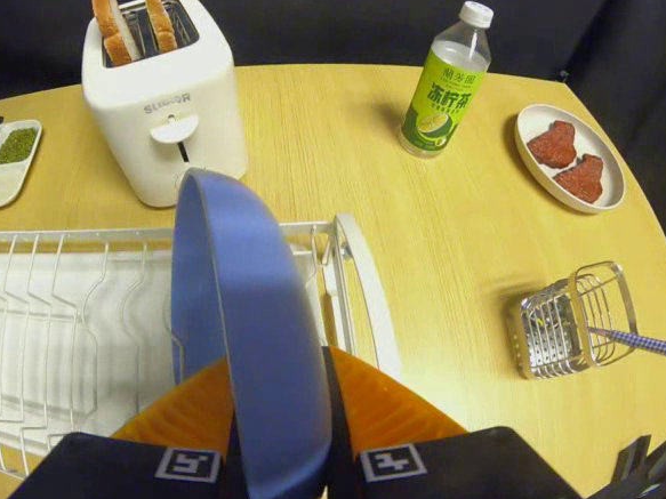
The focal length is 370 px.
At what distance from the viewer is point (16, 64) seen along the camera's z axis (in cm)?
35.6

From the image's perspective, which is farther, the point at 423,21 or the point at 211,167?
the point at 423,21

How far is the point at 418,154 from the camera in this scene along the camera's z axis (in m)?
0.421

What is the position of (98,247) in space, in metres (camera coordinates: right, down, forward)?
(-0.215, 0.003, 0.299)

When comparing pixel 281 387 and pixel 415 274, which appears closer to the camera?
pixel 281 387

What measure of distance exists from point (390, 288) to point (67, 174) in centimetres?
37.5

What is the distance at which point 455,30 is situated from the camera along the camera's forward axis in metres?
0.280

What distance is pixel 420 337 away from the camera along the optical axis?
1.073 feet

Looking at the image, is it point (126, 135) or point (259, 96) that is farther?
point (259, 96)

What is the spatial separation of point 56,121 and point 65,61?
0.479 feet

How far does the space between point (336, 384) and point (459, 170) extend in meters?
0.380

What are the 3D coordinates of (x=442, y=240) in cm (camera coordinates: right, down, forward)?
(11.4, -0.9, 37.7)

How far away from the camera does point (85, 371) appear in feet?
0.821

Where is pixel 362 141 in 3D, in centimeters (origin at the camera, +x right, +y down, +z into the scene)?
(3.7, -14.5, 42.4)

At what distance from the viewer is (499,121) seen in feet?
1.578

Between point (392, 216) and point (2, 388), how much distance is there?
0.440 m

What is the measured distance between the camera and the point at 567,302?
271 millimetres

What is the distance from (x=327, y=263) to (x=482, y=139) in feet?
0.986

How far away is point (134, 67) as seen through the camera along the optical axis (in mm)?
214

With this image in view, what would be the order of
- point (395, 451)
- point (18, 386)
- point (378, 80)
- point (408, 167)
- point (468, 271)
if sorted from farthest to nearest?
point (378, 80) > point (408, 167) > point (468, 271) > point (18, 386) > point (395, 451)

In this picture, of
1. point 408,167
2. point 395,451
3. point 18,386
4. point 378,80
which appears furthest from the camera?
point 378,80

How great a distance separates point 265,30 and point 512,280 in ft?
1.664

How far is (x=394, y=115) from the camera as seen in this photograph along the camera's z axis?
1.486 ft
